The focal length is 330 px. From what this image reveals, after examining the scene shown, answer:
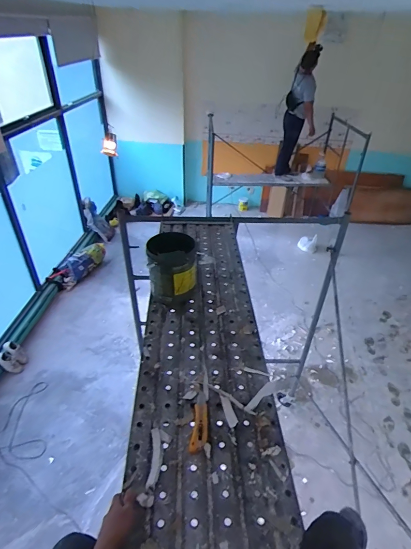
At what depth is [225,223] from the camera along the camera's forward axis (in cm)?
172.3

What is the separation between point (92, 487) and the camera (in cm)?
230.3

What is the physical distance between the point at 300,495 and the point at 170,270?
2.019 metres

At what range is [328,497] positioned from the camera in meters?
2.186

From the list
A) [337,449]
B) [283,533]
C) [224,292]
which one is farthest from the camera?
[337,449]

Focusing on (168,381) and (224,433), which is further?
(168,381)

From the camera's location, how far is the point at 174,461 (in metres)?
0.761

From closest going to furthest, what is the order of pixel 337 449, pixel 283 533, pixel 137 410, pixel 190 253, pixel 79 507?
pixel 283 533, pixel 137 410, pixel 190 253, pixel 79 507, pixel 337 449

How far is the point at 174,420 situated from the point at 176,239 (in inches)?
22.08

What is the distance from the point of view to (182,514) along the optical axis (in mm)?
674

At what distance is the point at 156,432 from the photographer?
808 millimetres

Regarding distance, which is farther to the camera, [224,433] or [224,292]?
[224,292]

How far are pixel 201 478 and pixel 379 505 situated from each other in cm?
207.8

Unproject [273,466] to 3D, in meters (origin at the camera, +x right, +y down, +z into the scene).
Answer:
(0.155, 0.436, 0.755)

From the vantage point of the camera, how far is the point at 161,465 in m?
0.751

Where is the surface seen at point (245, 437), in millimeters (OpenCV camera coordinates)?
(98, 396, 807)

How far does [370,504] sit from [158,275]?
7.113 feet

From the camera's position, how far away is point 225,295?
48.76 inches

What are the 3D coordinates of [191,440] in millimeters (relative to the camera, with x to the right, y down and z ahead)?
(-33, 392, 782)

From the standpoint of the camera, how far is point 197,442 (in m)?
0.782

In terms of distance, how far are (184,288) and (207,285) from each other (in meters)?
0.143

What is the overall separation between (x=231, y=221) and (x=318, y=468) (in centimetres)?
196.0

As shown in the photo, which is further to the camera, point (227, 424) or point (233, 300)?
point (233, 300)
